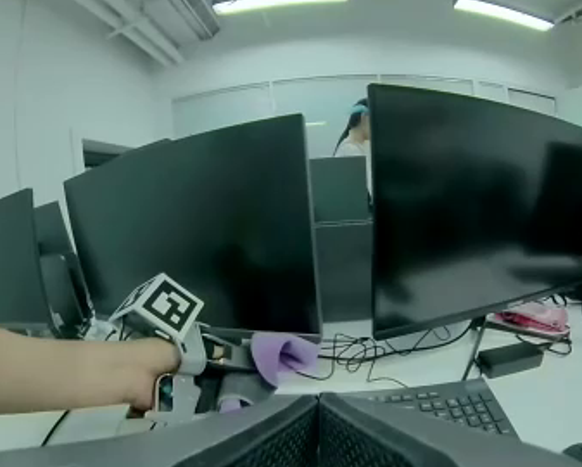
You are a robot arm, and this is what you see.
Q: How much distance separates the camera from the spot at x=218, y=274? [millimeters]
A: 394 mm or so.
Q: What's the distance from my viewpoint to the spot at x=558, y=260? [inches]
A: The spot at x=558, y=260 sits about 15.2 in away.
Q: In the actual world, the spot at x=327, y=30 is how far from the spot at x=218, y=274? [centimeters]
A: About 328.4 cm apart.
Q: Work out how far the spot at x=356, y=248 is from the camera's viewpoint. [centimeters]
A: 60.6 cm or so.
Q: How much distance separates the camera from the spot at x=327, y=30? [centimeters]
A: Maybe 261.2 cm.
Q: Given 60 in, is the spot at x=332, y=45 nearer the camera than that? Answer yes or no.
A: no
